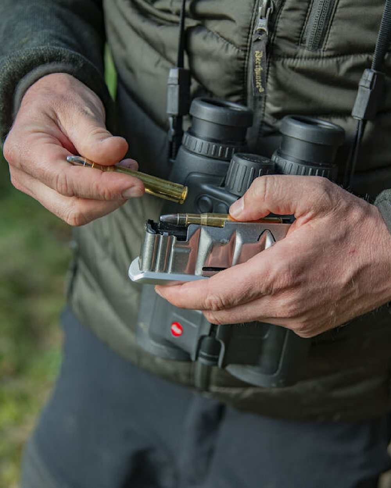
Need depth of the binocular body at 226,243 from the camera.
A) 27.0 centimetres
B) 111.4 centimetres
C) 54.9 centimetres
C
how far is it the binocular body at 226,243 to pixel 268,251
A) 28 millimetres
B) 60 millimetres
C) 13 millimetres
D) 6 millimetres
A
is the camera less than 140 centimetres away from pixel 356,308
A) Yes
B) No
A
